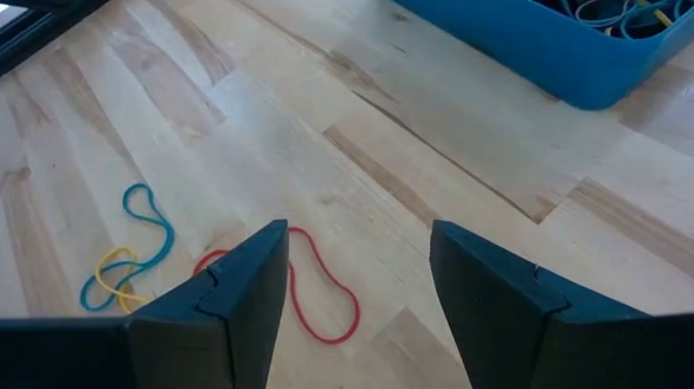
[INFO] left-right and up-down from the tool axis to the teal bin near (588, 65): right: 14 cm; up: 4 cm
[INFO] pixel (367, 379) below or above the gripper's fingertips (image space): below
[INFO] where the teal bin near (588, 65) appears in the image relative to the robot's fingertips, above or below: above
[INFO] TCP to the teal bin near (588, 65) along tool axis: 13 cm
